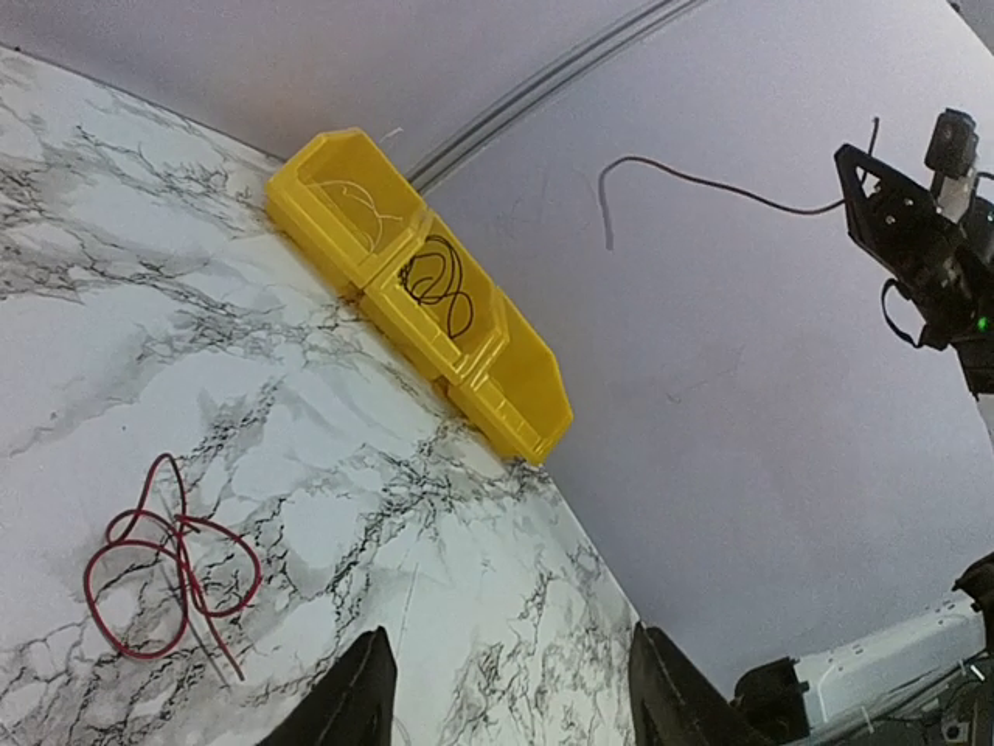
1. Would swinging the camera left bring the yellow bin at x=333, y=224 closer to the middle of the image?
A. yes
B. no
A
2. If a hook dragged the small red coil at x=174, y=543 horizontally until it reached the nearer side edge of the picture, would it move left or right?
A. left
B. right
A
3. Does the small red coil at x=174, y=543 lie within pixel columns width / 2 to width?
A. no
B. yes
A
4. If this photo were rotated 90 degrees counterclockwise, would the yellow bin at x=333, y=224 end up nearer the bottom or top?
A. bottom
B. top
A
